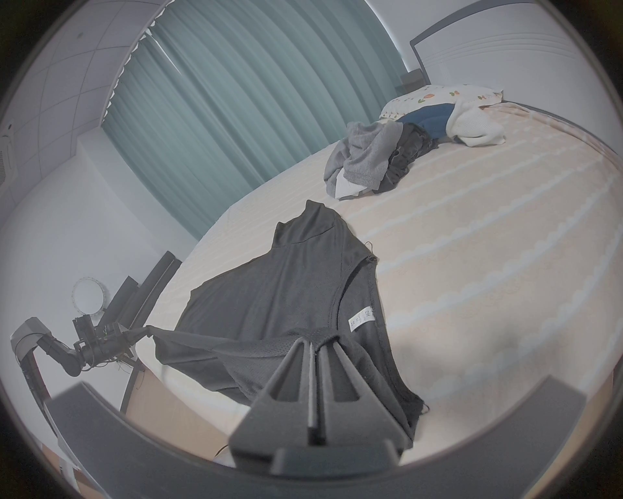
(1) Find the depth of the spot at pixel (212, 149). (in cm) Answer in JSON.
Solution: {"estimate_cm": 144.4}
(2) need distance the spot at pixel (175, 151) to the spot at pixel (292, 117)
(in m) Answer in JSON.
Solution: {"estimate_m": 1.406}
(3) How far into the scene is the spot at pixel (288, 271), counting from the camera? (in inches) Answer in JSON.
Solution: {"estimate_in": 12.1}
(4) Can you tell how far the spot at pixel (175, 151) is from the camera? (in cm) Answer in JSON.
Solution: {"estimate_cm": 142.9}
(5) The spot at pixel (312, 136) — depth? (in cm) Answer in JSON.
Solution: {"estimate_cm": 133.5}
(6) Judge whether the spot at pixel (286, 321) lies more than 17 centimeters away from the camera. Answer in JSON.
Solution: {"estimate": true}
